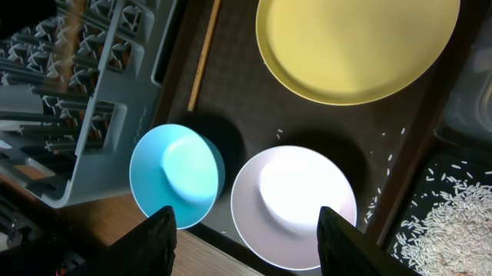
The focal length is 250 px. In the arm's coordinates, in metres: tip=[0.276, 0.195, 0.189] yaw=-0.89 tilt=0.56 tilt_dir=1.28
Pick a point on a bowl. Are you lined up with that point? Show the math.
Bowl: pixel (289, 182)
Going straight down, the gripper lands at: (301, 173)
Offset right in the picture ≈ -0.013 m
Offset up in the picture ≈ -0.010 m
Picture right, in the arm's axes = (cos(yaw), sin(yaw)) = (cos(-0.89), sin(-0.89)) = (0.629, -0.777)
Picture up, in the arm's axes = (-sin(yaw), cos(yaw)) = (0.777, 0.629)
Move = offset right × picture right + offset up × picture up = -0.013 × (0.629, -0.777) + (-0.010) × (0.777, 0.629) = (-0.016, 0.004) m
Target = tip + move = (0.276, 0.195) + (-0.016, 0.004) = (0.260, 0.199) m
Length of the move = √((-0.016)² + 0.004²) = 0.016 m
Lined up (within 0.02 m)? 0.016 < 0.02, so yes
